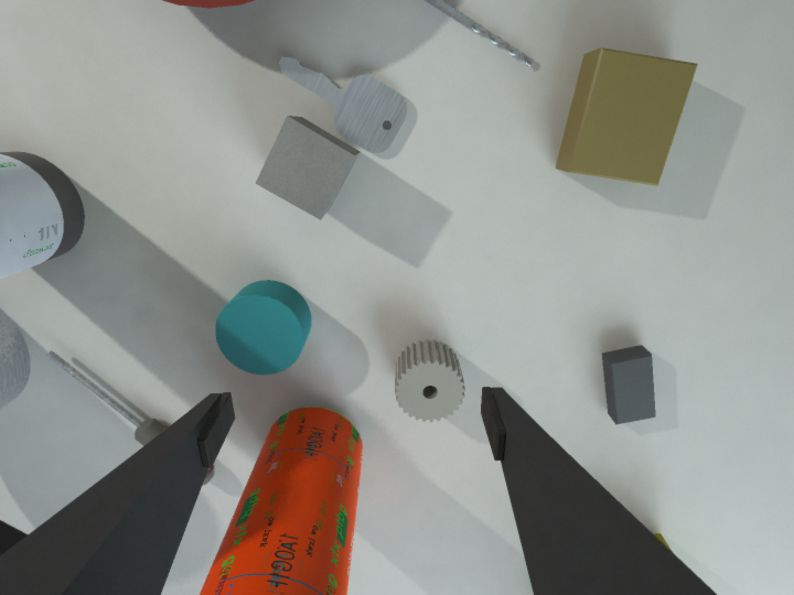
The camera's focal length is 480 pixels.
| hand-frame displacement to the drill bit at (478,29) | 5 cm to the right; 10 cm up; 11 cm forward |
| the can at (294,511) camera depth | 18 cm |
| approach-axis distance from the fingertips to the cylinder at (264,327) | 9 cm |
